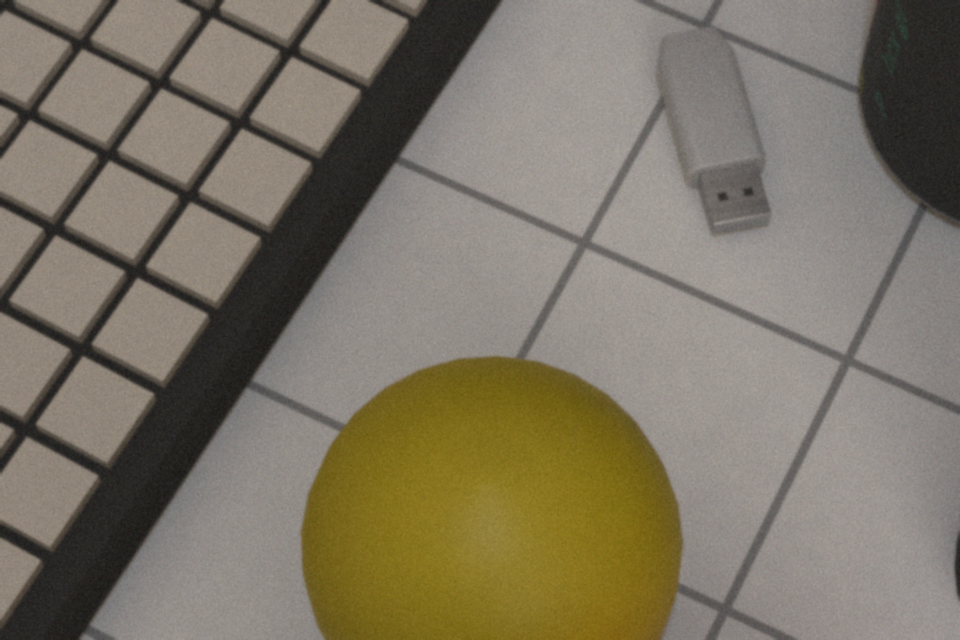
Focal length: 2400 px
Operator: closer one? the spot at (33, 131) / the ball at (491, 513)
Robot: the ball at (491, 513)
Operator: Need depth of the spot at (64, 127) from the camera.
Robot: 48.0 cm
Operator: Between the plug at (714, 127) and the spot at (563, 541), which is further from where the shot was taken?
Robot: the plug at (714, 127)
Operator: distance from camera to the spot at (925, 111)?
Robot: 45.7 cm
